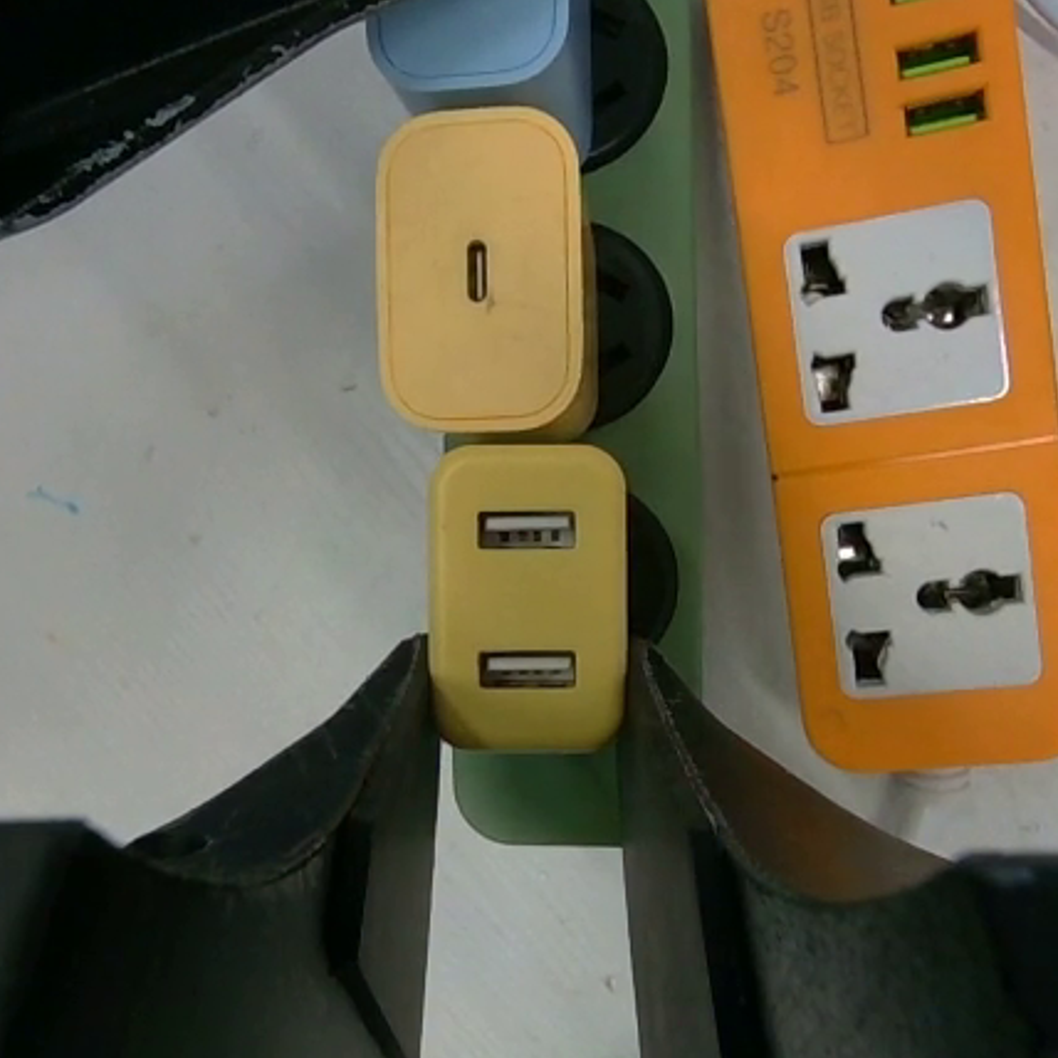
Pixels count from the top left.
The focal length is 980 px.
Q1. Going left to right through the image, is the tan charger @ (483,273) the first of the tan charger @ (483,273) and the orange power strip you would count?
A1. yes

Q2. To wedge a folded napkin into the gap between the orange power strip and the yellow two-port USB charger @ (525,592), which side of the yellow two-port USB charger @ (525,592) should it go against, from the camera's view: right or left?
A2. right

